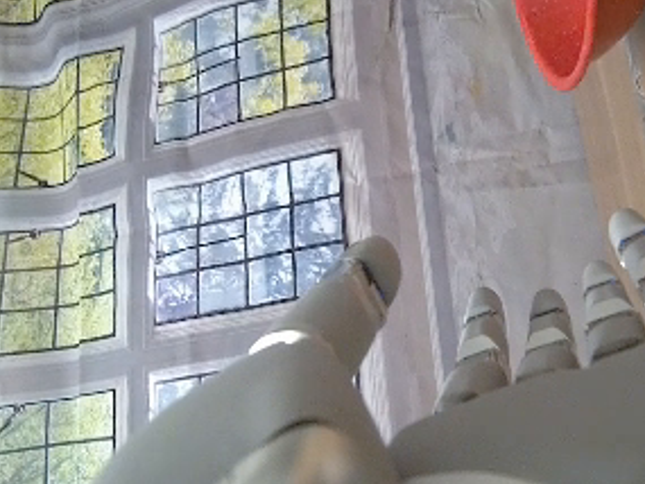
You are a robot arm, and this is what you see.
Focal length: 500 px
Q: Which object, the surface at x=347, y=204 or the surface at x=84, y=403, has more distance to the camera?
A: surface at x=84, y=403
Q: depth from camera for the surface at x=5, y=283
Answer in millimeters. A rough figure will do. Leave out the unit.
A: 857
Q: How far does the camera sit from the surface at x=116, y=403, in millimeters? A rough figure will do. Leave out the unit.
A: 731
